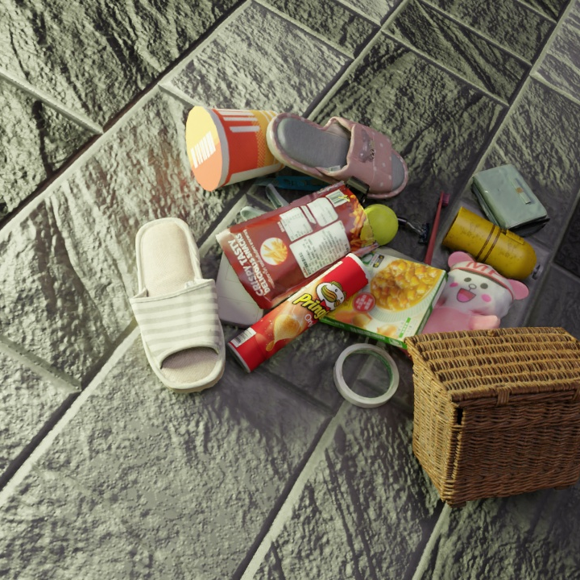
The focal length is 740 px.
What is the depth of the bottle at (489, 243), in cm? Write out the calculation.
Opposite edges: (449, 226), (534, 270)
True size parallel to the image plane ≈ 15.6 cm
Size in pixels = √((534 - 449)² + (270 - 226)²) = 96 px
Depth = focal length × true size / size in pixels = 740 × 15.6 / 96 = 120.2 cm
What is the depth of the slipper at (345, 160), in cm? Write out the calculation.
Opposite edges: (268, 126), (409, 177)
True size parallel to the image plane ≈ 23.6 cm
Size in pixels = √((409 - 268)² + (177 - 126)²) = 150 px
Depth = focal length × true size / size in pixels = 740 × 23.6 / 150 = 116.4 cm
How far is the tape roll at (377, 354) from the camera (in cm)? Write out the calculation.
Opposite edges: (333, 376), (399, 376)
True size parallel to the image plane ≈ 9.5 cm
Size in pixels = 399 - 333 = 66 px
Depth = focal length × true size / size in pixels = 740 × 9.5 / 66 = 106.5 cm
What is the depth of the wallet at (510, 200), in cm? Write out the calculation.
Opposite edges: (485, 169), (531, 234)
True size parallel to the image plane ≈ 13.8 cm
Size in pixels = √((531 - 485)² + (234 - 169)²) = 80 px
Depth = focal length × true size / size in pixels = 740 × 13.8 / 80 = 127.7 cm
